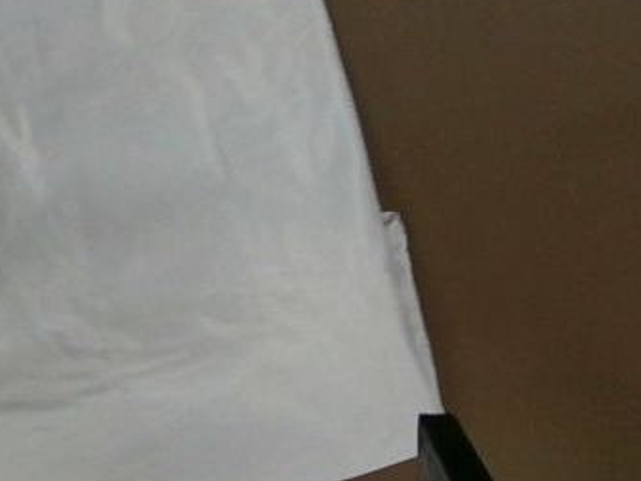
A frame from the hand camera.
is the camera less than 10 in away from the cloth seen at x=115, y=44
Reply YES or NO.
NO
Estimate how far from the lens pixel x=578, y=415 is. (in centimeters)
That's 62 cm.
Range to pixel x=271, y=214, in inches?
Looks like 21 in.
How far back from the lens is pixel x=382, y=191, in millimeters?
It's roughly 559 mm from the lens.
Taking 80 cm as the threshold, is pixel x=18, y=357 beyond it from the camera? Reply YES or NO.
NO
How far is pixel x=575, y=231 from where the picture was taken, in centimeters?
Close to 58 cm.
